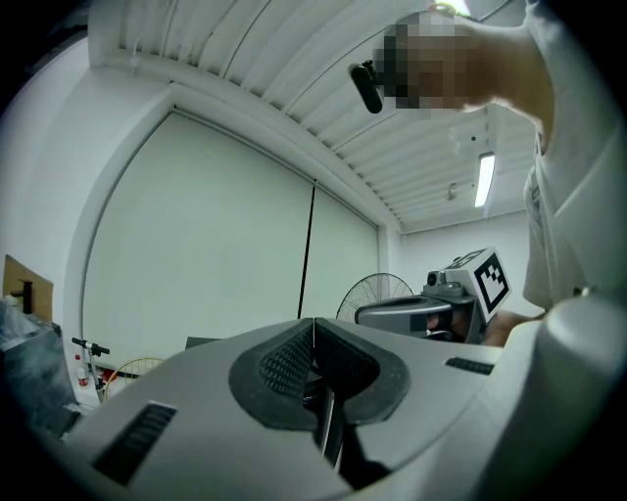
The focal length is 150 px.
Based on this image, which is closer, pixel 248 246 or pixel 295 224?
pixel 248 246

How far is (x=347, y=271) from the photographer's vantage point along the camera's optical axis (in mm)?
1935

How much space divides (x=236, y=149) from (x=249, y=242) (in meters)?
0.914

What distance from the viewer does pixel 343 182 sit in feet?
6.071

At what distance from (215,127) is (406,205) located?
3080mm

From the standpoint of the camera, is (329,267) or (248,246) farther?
(329,267)

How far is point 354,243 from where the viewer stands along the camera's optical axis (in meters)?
2.143

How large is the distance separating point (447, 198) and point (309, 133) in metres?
1.970

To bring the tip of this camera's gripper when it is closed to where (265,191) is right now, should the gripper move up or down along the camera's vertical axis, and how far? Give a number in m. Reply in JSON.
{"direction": "up", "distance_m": 0.606}

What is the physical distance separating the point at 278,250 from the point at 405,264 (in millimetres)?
2931

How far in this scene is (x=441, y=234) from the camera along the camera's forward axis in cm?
260.7

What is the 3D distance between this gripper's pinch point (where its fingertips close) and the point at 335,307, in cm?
173.4

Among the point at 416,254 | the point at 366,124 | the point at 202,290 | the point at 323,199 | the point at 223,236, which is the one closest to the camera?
the point at 202,290

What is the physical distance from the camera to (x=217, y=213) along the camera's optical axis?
3.314 ft

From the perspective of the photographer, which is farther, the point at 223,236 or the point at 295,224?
the point at 295,224

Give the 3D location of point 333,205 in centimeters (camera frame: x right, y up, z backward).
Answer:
(27.2, 58.9, -195.7)

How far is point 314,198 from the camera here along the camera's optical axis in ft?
5.704

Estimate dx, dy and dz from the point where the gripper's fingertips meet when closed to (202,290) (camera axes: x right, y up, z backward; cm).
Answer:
(-79.3, -23.8, -77.0)

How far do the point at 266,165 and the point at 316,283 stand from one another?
134.1 cm

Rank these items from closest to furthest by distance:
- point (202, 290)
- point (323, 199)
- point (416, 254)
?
point (202, 290) → point (323, 199) → point (416, 254)

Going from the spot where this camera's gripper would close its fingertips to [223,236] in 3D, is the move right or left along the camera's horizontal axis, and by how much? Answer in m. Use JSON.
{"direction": "left", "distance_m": 0.697}

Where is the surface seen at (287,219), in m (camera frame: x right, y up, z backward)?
(-0.259, 0.293, -1.439)

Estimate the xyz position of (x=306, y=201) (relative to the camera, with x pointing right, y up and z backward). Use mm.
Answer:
(-85, 550, -1638)

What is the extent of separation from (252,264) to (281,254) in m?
0.292

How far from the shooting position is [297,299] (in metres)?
1.388

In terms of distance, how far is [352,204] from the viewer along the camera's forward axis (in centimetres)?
221.7

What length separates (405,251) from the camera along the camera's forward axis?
10.111 feet
